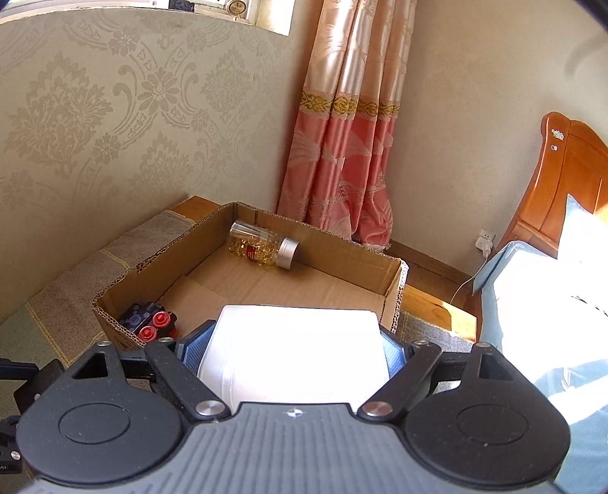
[request] How far is point x=500, y=368 away from point x=425, y=326?
Options: 31.4cm | 46.2cm
[reply] 31.4cm
[request] How far away from the viewer does point x=509, y=205 sit?
Options: 51.9cm | 104.1cm
[reply] 104.1cm
[request] Is point x=425, y=326 less than 70cm from the camera?
Options: Yes | No
[reply] Yes
[request] How far does point x=219, y=458 lie from the point of view of this shot?
Options: 1.0cm | 2.0cm | 0.5cm | 4.1cm
[reply] 4.1cm
[request] Tell me the distance from the camera to point x=500, y=368.
Options: 14.0cm | 6.7cm
[reply] 6.7cm
[request] Tell which is farther away: point x=181, y=222 or point x=368, y=220.
Options: point x=368, y=220 | point x=181, y=222
[reply] point x=368, y=220
[request] How much distance separates the camera from point x=60, y=346?
Options: 10.3cm | 15.6cm | 6.9cm | 23.4cm
[reply] 23.4cm
